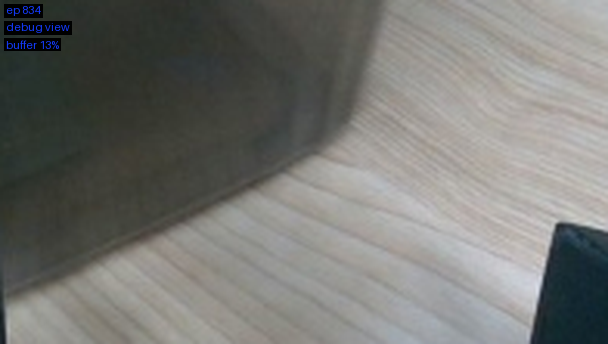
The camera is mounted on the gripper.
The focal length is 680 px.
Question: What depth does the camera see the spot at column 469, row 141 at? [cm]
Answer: 18.1 cm

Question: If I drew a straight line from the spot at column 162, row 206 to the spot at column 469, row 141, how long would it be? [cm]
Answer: 8.0 cm

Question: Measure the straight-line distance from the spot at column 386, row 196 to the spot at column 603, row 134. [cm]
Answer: 5.9 cm

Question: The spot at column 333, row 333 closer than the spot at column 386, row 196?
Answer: yes

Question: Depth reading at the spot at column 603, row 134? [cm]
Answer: 18.4 cm

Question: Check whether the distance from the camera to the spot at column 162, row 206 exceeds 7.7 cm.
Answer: yes

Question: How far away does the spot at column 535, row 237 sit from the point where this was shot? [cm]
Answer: 16.1 cm

